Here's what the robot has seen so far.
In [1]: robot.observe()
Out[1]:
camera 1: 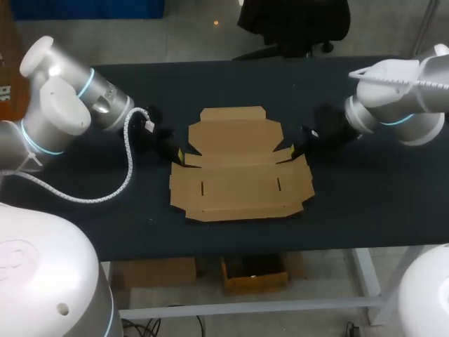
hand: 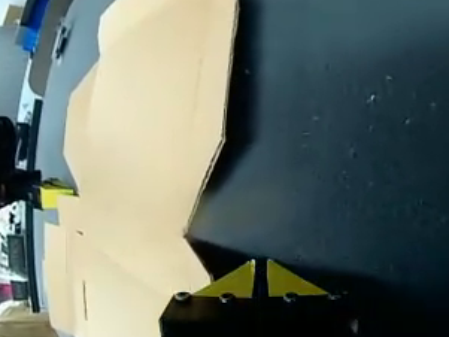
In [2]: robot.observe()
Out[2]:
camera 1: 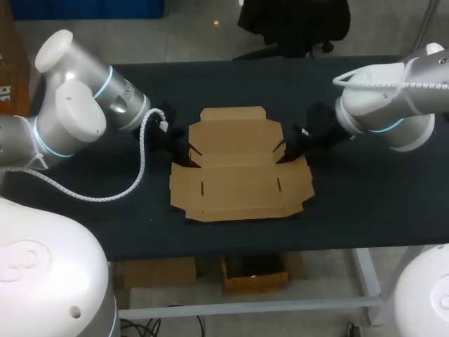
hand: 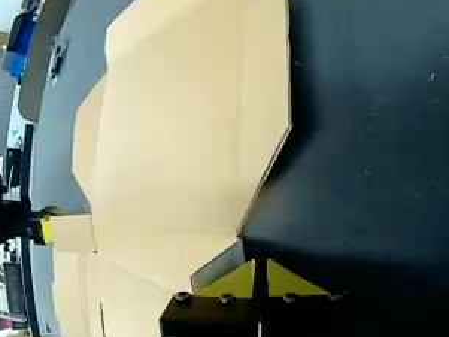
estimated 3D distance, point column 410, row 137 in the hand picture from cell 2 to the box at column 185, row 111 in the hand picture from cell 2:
5 inches.
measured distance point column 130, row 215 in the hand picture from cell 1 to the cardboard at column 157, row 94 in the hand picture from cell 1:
3 inches.
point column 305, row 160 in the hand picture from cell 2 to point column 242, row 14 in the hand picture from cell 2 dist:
3 inches.
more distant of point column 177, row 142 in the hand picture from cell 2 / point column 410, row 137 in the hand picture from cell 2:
Point column 177, row 142 in the hand picture from cell 2.
